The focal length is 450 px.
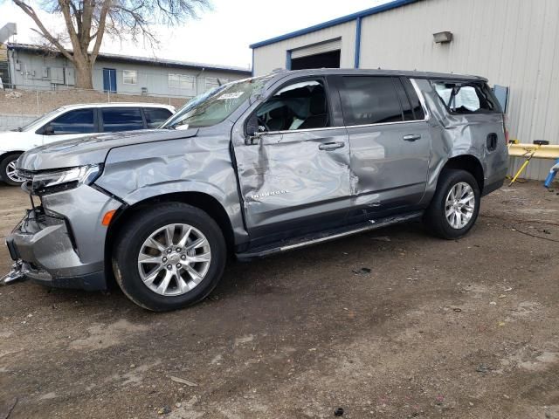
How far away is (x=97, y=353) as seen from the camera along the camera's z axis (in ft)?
9.78

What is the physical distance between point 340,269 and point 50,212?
105 inches

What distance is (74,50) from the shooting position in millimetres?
25969

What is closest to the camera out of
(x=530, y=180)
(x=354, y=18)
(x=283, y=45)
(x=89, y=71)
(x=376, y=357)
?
(x=376, y=357)

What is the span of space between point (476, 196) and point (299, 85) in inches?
109

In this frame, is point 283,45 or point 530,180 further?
point 283,45

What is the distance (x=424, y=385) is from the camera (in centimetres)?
257

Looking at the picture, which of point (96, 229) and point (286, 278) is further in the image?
point (286, 278)

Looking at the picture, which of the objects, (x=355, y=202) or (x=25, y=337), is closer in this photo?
(x=25, y=337)

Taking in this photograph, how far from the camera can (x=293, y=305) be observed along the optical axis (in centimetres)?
367

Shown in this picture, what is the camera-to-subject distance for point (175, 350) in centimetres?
299

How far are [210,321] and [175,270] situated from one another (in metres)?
0.48

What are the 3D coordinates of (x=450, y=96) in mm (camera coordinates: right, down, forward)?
(1992, -1319, 5191)

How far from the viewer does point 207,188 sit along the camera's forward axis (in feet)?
11.5

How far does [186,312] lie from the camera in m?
3.54

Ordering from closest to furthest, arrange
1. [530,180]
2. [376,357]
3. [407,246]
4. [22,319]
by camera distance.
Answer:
[376,357], [22,319], [407,246], [530,180]

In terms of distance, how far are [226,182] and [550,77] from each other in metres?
8.74

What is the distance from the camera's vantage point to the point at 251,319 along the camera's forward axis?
3.42 m

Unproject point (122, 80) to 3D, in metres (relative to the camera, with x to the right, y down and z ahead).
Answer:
(-11.87, -9.75, 33.69)

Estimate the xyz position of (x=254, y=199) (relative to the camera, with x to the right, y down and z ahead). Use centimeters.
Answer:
(-21, -8, 372)

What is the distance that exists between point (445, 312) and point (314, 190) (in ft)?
4.88

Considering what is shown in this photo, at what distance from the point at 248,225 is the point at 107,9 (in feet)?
88.9

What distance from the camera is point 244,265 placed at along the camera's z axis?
4660 millimetres
